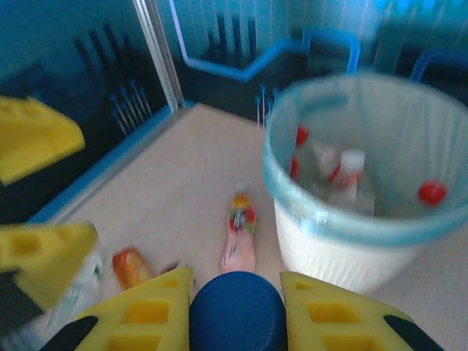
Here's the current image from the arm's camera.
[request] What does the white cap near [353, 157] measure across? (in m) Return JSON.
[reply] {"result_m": 0.031}
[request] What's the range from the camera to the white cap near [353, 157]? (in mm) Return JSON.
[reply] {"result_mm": 402}
